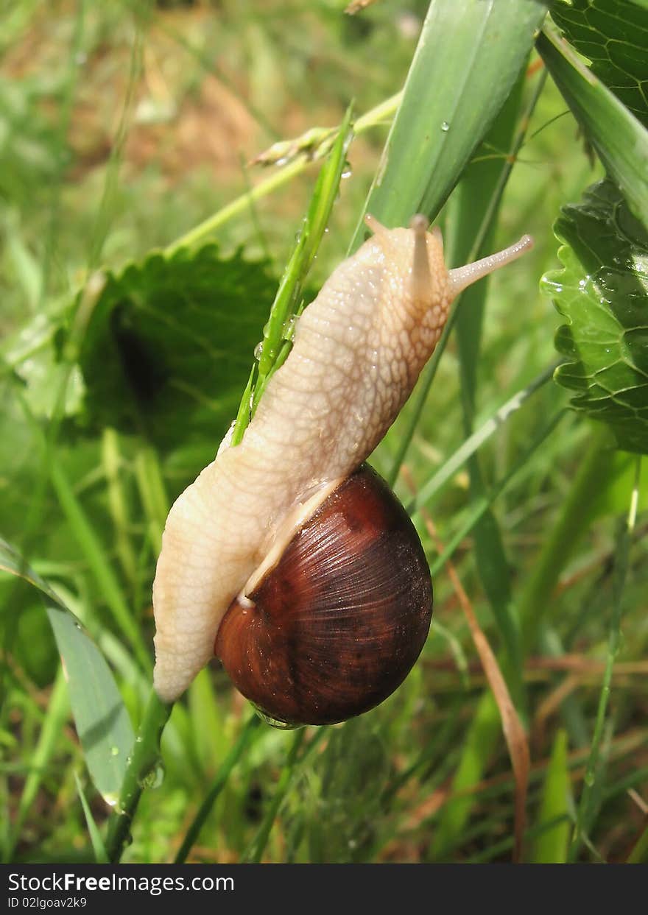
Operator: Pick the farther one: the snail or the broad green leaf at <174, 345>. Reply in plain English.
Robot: When the snail and the broad green leaf at <174, 345> are compared by camera distance, the farther is the broad green leaf.
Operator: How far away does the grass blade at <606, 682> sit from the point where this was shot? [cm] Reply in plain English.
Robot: In this image, the depth of the grass blade at <606, 682> is roughly 19.2 centimeters.
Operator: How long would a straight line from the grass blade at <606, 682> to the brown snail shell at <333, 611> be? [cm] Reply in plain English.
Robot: The distance of the grass blade at <606, 682> from the brown snail shell at <333, 611> is about 4.7 centimeters.
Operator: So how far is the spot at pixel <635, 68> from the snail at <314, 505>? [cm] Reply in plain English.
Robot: Taking depth into account, the spot at pixel <635, 68> and the snail at <314, 505> are 7.1 centimeters apart.
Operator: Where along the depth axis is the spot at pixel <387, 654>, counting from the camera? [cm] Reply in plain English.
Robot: In camera coordinates, the spot at pixel <387, 654> has a depth of 17.2 centimeters.
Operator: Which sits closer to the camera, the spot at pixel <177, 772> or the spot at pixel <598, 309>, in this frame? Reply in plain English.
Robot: The nearer to the camera, of the spot at pixel <177, 772> and the spot at pixel <598, 309>, is the spot at pixel <598, 309>.
